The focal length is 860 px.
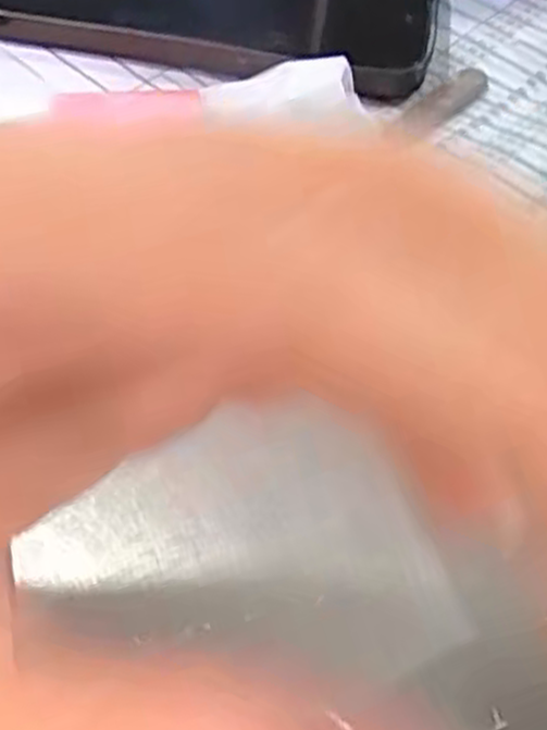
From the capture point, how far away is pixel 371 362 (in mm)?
105

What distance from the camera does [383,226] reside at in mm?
91

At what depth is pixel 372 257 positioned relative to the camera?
94 mm

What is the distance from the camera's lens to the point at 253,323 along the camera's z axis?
98mm

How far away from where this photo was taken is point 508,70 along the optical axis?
31.4 cm

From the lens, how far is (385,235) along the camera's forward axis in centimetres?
9.2

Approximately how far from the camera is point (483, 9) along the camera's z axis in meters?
0.331

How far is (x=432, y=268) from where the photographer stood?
0.316 feet

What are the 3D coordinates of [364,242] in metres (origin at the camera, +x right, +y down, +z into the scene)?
(0.010, -0.013, 0.093)

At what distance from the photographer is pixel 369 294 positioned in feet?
0.321

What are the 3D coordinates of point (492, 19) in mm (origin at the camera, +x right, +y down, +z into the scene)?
(82, -131, 329)
